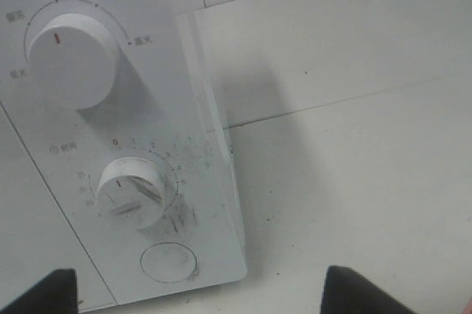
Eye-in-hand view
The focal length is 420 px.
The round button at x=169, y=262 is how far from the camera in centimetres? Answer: 27.2 centimeters.
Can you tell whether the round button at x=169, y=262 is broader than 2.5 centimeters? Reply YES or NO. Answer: YES
